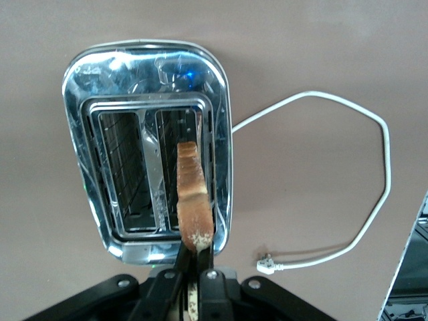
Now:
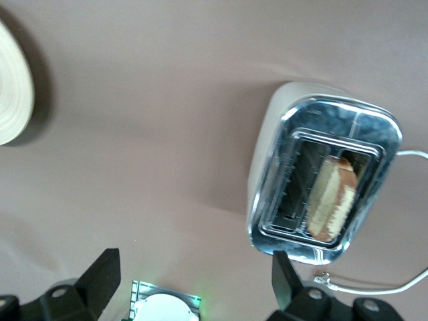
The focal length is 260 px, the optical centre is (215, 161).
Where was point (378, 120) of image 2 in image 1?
[178, 58]
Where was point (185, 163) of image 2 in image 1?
[60, 179]
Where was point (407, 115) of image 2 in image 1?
[281, 52]
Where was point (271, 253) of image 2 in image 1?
[144, 263]
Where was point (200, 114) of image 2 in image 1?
[49, 117]
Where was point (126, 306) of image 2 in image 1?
out of view
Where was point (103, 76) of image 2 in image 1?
out of view
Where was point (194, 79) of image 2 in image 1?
[22, 78]
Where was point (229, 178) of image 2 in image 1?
hidden
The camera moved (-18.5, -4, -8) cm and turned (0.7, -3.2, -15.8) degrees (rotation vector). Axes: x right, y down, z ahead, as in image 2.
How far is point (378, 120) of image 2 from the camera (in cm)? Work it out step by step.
In image 1: (178, 58)
Lens distortion: small
Corrected for the turn = (178, 58) rotated by (-0.7, 3.2, 15.8) degrees = (221, 58)
Parallax in x = 221 - 378 = -157 px
Pixels from centre = 221 - 215 = 6 px
Depth = (focal length * move right - pixels from centre * move ahead) / parallax = (260 * (-18.5) - 6 * (-8)) / (-157) = (-4810 - (-48)) / (-157) = -4762 / (-157) = 30.3 cm
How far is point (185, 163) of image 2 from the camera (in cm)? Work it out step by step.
In image 1: (60, 179)
Lens distortion: small
Corrected for the turn = (60, 179) rotated by (-0.7, 3.2, 15.8) degrees = (79, 142)
Parallax in x = 79 - 185 = -106 px
Pixels from centre = 79 - 215 = -136 px
Depth = (focal length * move right - pixels from centre * move ahead) / parallax = (260 * (-18.5) - (-136) * (-8)) / (-106) = (-4810 - 1088) / (-106) = -5898 / (-106) = 55.6 cm
